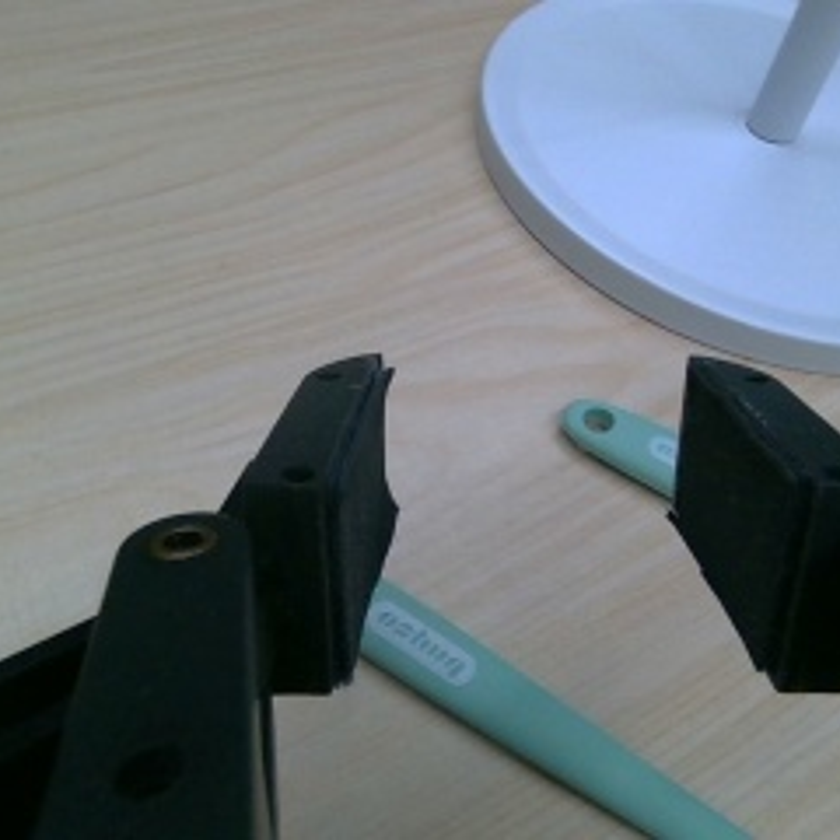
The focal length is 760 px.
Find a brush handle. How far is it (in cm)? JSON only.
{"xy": [516, 684], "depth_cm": 15.1}
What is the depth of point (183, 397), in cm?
18.7
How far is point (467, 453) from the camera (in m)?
0.189
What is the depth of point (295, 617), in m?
0.081
